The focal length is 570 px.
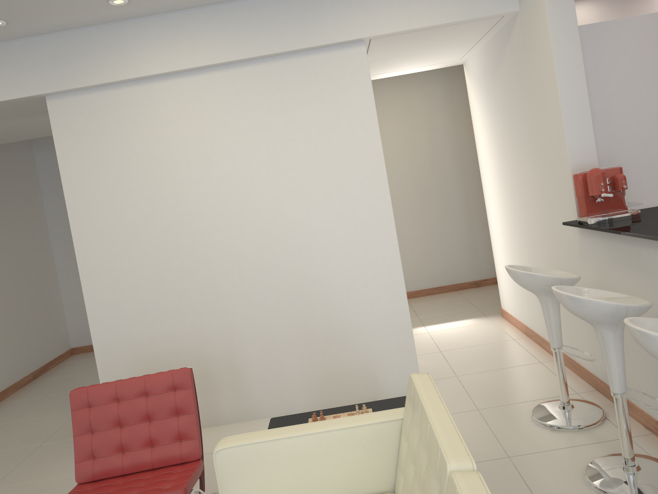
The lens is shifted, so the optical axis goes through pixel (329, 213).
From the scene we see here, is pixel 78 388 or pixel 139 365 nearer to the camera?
pixel 78 388

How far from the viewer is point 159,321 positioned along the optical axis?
4.45 metres

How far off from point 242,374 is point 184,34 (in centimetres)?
264

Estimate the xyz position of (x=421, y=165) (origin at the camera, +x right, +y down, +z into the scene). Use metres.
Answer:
(1.27, -0.65, 7.81)

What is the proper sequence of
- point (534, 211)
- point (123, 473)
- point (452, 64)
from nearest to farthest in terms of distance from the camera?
1. point (123, 473)
2. point (534, 211)
3. point (452, 64)

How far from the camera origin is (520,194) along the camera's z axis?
4920 mm

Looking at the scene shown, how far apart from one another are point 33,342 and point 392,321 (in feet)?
16.4

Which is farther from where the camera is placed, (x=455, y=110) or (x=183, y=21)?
(x=455, y=110)

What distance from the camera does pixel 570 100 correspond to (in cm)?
379

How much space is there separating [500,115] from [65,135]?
3656 millimetres

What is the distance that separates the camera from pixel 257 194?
4.40m

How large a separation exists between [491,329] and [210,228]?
3.12m

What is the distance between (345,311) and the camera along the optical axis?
444 cm

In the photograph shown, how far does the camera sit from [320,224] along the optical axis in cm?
440

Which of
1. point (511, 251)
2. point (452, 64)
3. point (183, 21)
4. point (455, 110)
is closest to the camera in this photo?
point (183, 21)

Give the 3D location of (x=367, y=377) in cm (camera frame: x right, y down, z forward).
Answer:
(30, 128, 446)

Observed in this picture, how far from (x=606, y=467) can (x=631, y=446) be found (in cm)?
19

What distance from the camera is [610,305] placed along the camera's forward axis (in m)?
2.62

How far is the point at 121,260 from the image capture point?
175 inches

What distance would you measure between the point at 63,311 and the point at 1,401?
1807mm

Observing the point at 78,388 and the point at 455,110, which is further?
the point at 455,110

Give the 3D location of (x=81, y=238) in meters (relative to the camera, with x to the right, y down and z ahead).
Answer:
(-1.93, 0.19, 4.43)

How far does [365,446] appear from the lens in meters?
2.30
